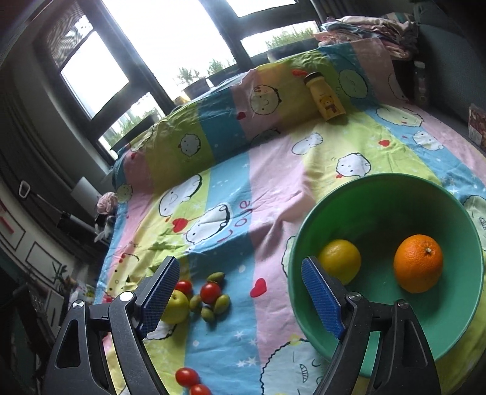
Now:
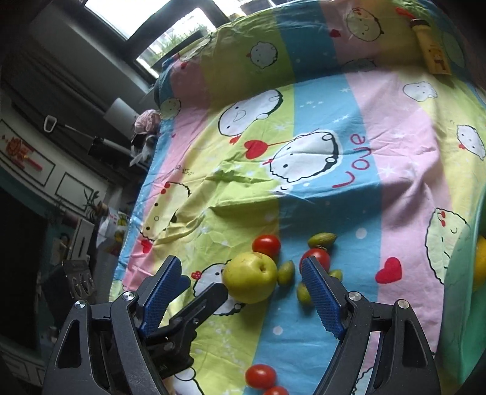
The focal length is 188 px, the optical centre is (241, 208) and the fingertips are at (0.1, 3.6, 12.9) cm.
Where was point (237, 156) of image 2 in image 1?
[168, 231]
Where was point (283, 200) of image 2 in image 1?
[189, 256]
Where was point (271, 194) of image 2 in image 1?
[182, 254]
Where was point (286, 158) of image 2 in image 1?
[195, 228]
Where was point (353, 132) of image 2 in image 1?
[242, 199]
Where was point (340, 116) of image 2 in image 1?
[235, 190]
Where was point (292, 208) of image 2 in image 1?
[195, 260]
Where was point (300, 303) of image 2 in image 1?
[206, 321]
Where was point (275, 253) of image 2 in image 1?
[188, 291]
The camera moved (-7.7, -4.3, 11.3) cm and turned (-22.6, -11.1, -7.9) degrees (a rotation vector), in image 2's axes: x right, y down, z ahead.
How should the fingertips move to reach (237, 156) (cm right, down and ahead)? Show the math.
In image 1: (168, 231)
Lens distortion: too large to triangulate
Depth by eye ≈ 30.6 cm
Right of the camera ≈ -0.6 cm
Down from the camera ≈ -8.7 cm
Offset = (right, down, depth) - fingertips = (-0.6, -8.7, 30.6) - (0.1, 3.6, 12.9) = (-0.7, -12.3, 17.7) cm
Between the fingers? no
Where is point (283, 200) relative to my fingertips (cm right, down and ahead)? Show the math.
In image 1: (189, 256)
Lens distortion: too large to triangulate
Depth by eye ≈ 21.1 cm
Right of the camera = (x - centre x) * depth / focal length = (283 - 241) * 21.1 / 188 = 4.7 cm
Down from the camera = (y - centre y) * depth / focal length = (200 - 208) * 21.1 / 188 = -0.9 cm
Offset = (right, down, depth) - fingertips = (4.7, -0.9, 21.1) - (0.1, 3.6, 12.9) = (4.6, -4.5, 8.2) cm
Between the fingers? no
